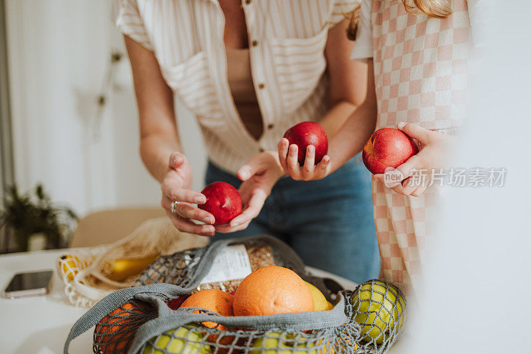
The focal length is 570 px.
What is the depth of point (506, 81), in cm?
62.2
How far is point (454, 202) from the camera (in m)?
0.66
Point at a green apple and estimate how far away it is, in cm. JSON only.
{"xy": [378, 309], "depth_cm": 70.8}
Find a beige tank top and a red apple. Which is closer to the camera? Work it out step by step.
Beige tank top: at (244, 90), depth ~ 111.0 cm
Red apple: at (387, 150), depth ~ 68.0 cm
Compare the depths: 68.0 < 111.0
Closer to the camera: red apple
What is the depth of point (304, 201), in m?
1.17
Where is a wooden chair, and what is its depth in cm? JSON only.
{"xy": [111, 225], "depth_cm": 153.0}
